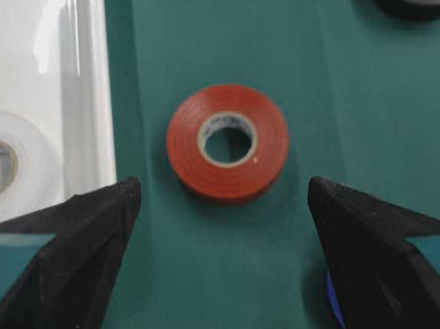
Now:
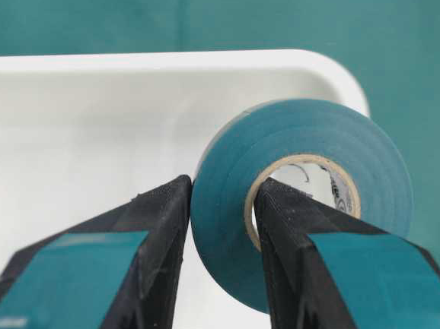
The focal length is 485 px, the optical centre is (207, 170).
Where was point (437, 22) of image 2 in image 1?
out of view
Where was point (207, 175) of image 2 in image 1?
moved
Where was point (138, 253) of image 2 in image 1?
on the gripper
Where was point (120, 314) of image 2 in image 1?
on the gripper
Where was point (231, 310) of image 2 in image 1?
[35, 38]
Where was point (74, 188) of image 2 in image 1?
out of view
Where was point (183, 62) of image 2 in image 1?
out of view
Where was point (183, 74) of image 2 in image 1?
out of view
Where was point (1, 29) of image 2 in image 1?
out of view
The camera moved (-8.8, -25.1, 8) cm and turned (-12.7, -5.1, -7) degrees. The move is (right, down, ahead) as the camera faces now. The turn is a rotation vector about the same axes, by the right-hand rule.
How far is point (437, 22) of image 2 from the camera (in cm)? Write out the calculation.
In image 1: out of view, so can't triangulate
Estimated depth: about 25.0 cm
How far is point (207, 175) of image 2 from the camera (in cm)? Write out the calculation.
In image 1: it moved, so can't triangulate
Estimated depth: about 13.4 cm
